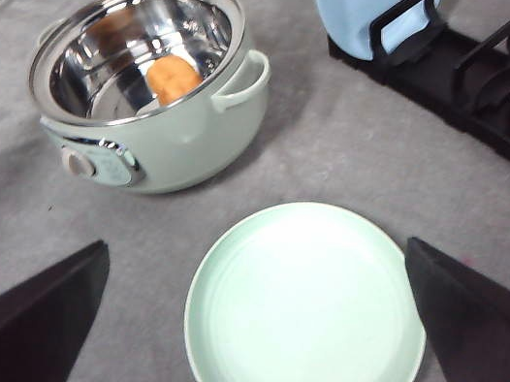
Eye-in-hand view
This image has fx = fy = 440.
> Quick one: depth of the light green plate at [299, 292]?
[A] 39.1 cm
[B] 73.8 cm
[A]
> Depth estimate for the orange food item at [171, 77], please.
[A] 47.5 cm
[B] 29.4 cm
[A]
